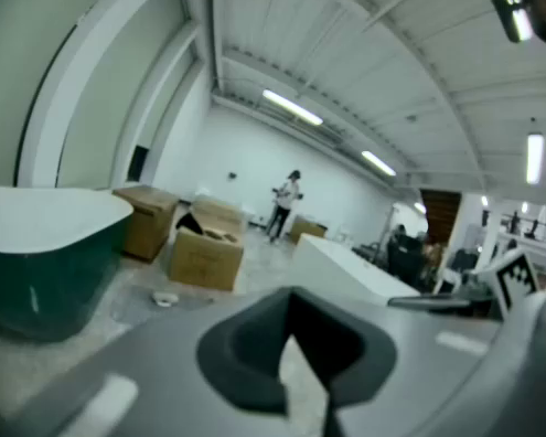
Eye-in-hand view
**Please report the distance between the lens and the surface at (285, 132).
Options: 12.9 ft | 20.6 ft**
12.9 ft

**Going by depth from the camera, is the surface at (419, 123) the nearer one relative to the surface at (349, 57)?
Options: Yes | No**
No

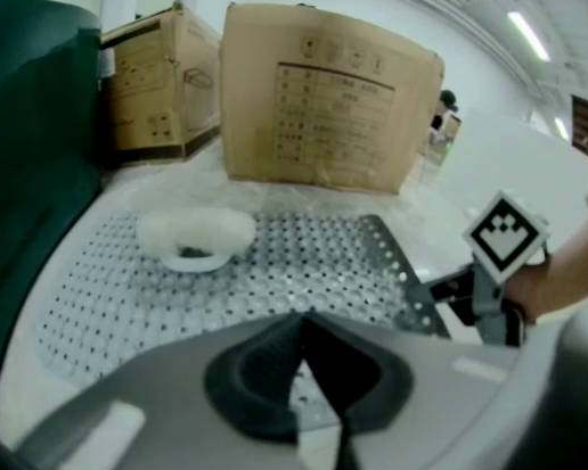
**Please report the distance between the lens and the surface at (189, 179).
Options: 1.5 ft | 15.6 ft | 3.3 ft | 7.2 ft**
1.5 ft

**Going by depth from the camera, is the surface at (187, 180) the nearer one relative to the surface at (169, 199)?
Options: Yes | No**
No

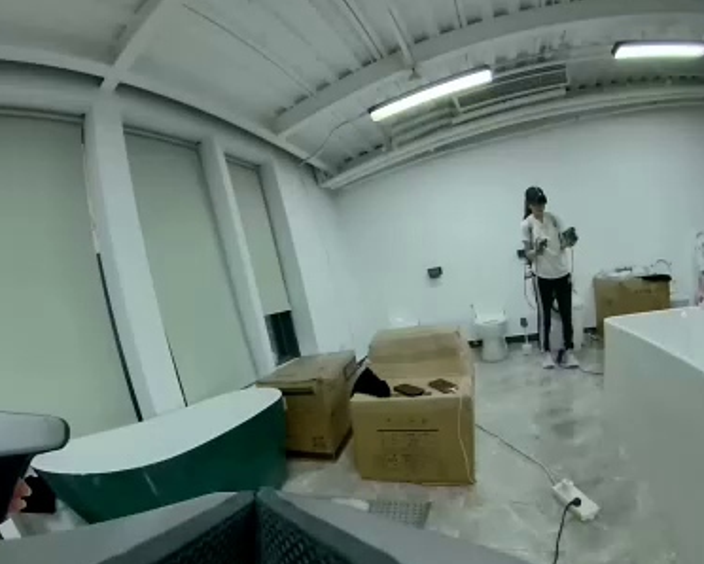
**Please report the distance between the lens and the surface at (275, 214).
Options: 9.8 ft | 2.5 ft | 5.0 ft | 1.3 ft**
9.8 ft

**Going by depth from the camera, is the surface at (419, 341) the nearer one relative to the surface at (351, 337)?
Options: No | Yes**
Yes

